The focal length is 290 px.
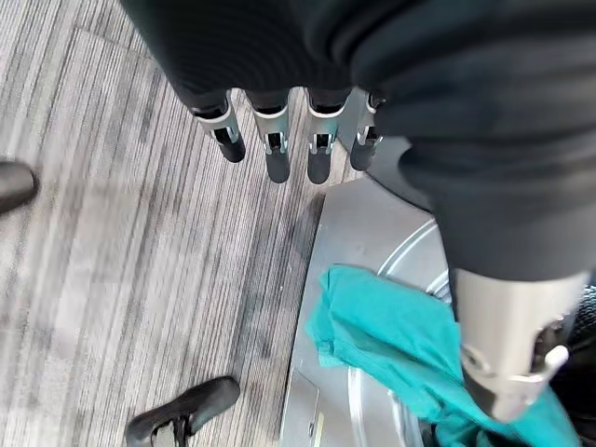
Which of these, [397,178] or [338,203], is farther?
[338,203]

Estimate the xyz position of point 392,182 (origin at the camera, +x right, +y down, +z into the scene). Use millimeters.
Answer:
(108, -72, 361)

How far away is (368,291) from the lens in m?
0.40

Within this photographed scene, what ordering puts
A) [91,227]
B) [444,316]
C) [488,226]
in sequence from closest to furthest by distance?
[488,226], [444,316], [91,227]

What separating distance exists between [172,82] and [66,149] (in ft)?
1.41

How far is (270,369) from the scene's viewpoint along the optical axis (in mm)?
533

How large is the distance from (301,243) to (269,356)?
217 millimetres

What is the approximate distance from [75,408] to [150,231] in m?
0.27

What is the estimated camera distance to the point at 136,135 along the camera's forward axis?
0.43 meters

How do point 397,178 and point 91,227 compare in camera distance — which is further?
point 91,227

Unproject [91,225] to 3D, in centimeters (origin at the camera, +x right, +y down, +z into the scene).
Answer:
(-30.1, -2.1, 41.1)

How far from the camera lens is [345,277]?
0.44 meters

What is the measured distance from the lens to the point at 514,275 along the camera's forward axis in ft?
0.20

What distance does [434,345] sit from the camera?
33.5 centimetres

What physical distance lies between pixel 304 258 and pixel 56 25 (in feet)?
1.66

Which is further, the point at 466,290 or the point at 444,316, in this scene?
the point at 444,316

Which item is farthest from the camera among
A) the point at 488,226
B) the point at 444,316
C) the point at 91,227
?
the point at 91,227

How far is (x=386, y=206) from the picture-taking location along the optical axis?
0.41 metres

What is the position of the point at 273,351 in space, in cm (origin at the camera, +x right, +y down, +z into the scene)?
(-5.9, 20.4, 53.5)

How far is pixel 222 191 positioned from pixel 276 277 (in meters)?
0.18

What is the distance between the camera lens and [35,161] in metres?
0.38

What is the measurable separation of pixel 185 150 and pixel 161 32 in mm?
443

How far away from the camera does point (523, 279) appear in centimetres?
6.1
